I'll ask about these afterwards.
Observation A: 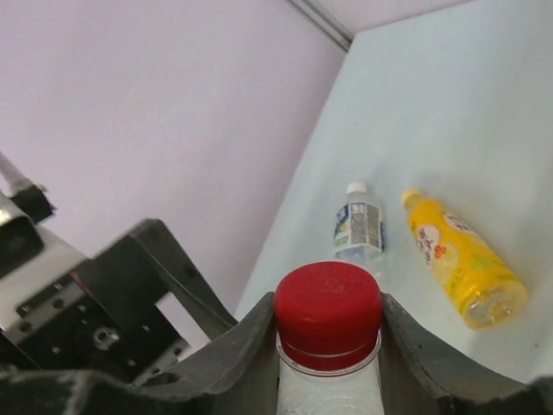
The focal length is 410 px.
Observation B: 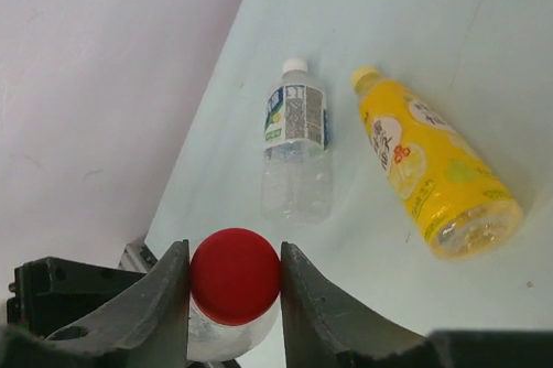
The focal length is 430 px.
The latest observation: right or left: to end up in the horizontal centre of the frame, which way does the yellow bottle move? left
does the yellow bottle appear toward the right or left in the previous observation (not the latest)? right
